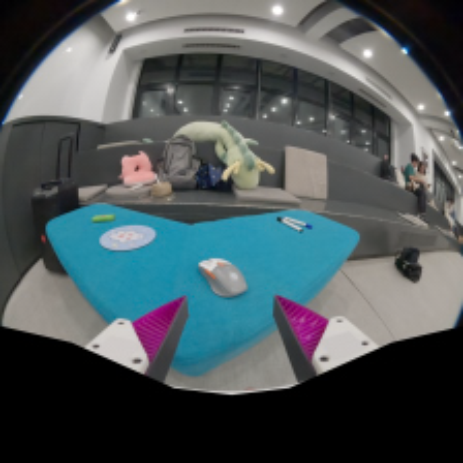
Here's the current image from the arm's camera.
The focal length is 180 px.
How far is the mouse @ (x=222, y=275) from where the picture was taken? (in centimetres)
It's roughly 34.0 cm from the lens.
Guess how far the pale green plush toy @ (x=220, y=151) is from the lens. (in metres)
Maybe 1.390 m.
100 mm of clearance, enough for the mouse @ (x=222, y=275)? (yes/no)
yes
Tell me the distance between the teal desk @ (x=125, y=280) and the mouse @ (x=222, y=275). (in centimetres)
Just about 21.4 cm.
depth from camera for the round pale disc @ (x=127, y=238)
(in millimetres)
The depth is 510 mm.
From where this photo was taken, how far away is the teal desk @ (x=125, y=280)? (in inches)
Its depth is about 13.1 in.
